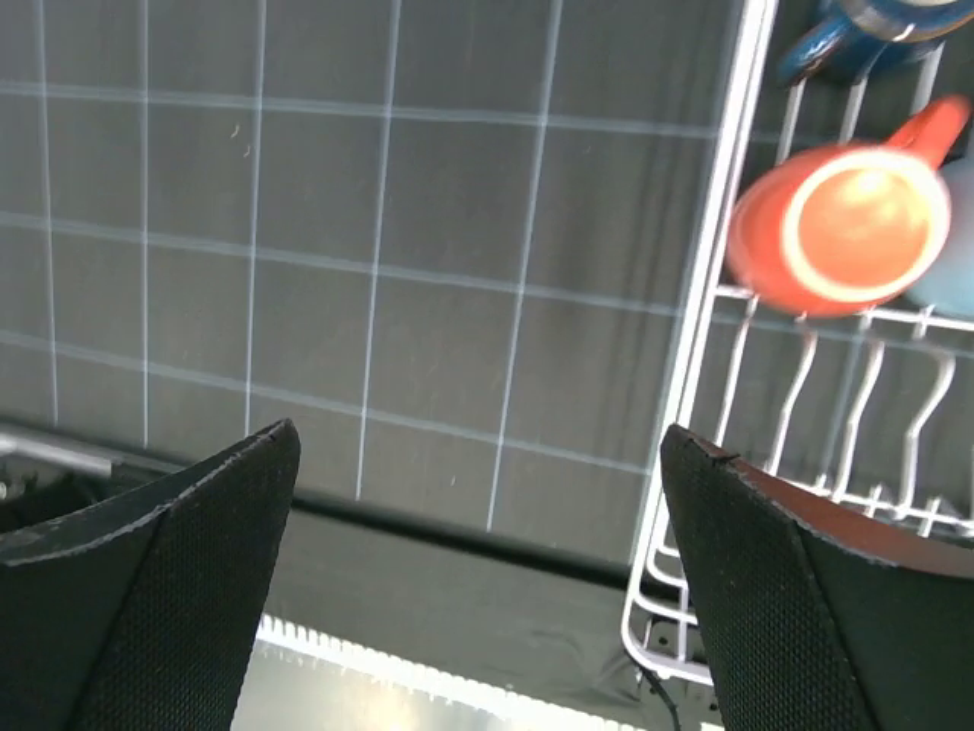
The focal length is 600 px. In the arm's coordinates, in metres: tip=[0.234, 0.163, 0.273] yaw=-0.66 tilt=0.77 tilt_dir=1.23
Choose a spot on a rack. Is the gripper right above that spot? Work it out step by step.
Rack: pixel (901, 503)
Where the gripper would land: (600, 337)
Error right in the image ≈ 0.185 m
Error up in the image ≈ -0.095 m
Image right, in the arm's axes = (cos(yaw), sin(yaw)) = (cos(-0.66), sin(-0.66)) = (0.790, -0.613)
Image up, in the arm's axes = (-sin(yaw), cos(yaw)) = (0.613, 0.790)
Move = error right × image right + error up × image up = 0.185 × (0.790, -0.613) + (-0.095) × (0.613, 0.790) = (0.088, -0.188) m
New position = tip + move = (0.234, 0.163) + (0.088, -0.188) = (0.322, -0.025) m
Length of the move = √(0.088² + (-0.188)²) = 0.208 m
Lined up (within 0.02 m)? 0.208 ≥ 0.02, so no
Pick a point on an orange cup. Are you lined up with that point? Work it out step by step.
Orange cup: pixel (840, 227)
Where the gripper would land: (600, 337)
Error right in the image ≈ 0.107 m
Error up in the image ≈ 0.059 m
Image right, in the arm's axes = (cos(yaw), sin(yaw)) = (cos(-0.66), sin(-0.66)) = (0.790, -0.613)
Image up, in the arm's axes = (-sin(yaw), cos(yaw)) = (0.613, 0.790)
Move = error right × image right + error up × image up = 0.107 × (0.790, -0.613) + 0.059 × (0.613, 0.790) = (0.121, -0.019) m
New position = tip + move = (0.234, 0.163) + (0.121, -0.019) = (0.355, 0.144) m
Length of the move = √(0.121² + (-0.019)²) = 0.122 m
Lined up (within 0.02 m)? 0.122 ≥ 0.02, so no
